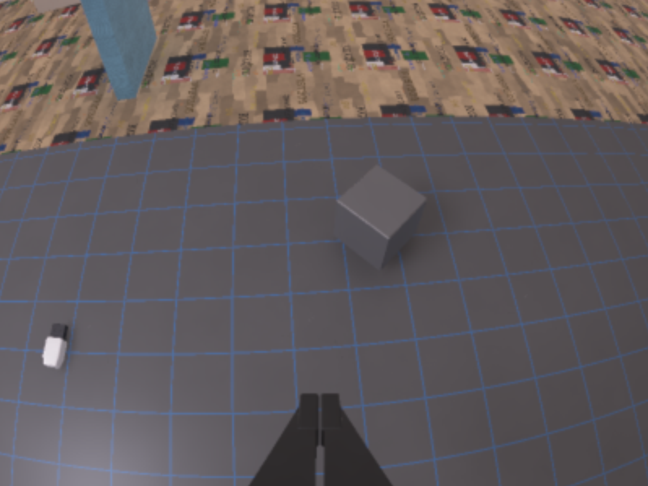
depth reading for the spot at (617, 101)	1.39 m
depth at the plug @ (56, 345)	0.26 m
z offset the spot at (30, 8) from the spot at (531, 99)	0.45 m
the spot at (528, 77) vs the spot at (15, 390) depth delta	1.18 m
